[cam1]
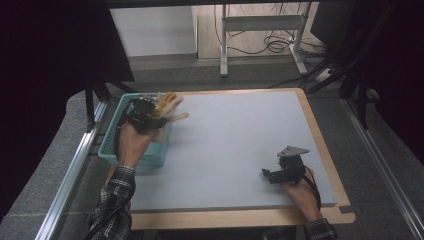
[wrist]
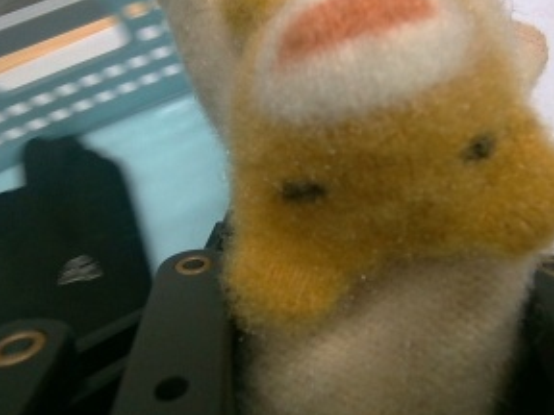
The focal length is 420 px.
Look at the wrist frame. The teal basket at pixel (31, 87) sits 0.259 m from the camera.
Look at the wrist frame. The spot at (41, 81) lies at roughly 0.259 m from the camera.
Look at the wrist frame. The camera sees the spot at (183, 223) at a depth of 0.255 m.
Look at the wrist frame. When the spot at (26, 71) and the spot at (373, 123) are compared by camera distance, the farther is the spot at (26, 71).
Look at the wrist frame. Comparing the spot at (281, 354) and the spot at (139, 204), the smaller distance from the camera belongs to the spot at (281, 354).
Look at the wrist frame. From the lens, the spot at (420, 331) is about 0.061 m away.
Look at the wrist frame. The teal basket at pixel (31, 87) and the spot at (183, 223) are 0.118 m apart.
